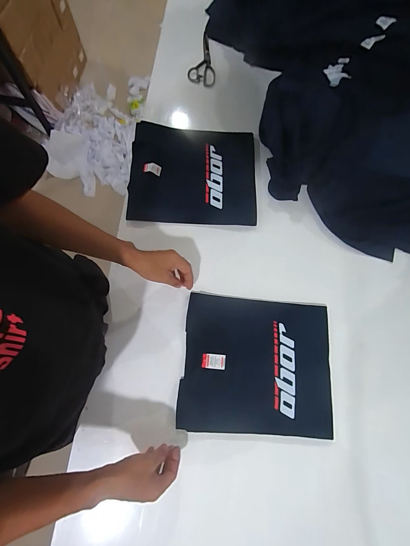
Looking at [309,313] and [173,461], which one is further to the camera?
[309,313]

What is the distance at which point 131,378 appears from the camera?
0.579 meters

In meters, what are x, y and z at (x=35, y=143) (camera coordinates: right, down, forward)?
(-0.240, -0.183, 0.372)

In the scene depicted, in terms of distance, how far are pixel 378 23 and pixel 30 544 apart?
245.4 centimetres

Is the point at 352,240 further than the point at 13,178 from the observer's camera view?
Yes

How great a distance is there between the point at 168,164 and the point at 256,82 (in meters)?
0.537

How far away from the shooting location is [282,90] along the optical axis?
75.8cm

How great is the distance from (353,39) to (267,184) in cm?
45.8

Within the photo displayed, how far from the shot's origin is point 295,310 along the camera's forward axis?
24.54 inches

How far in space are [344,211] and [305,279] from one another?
214 mm

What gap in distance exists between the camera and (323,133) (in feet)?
2.209

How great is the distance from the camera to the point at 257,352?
60.5 cm

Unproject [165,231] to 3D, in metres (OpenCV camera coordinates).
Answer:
(-0.103, -0.106, 0.677)

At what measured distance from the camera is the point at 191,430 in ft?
1.801

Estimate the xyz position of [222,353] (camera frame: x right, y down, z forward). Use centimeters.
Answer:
(3.8, 18.1, 58.9)

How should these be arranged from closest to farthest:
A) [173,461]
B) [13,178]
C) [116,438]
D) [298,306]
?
[13,178]
[173,461]
[116,438]
[298,306]

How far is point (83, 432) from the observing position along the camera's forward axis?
0.545 m

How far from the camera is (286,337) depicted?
606 mm

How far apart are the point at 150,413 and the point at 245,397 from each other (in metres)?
0.208

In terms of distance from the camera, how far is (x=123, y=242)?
515mm

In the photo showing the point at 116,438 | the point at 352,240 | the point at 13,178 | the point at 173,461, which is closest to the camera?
the point at 13,178

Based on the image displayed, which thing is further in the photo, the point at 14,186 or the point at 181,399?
the point at 181,399

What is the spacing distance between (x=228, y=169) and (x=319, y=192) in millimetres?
253
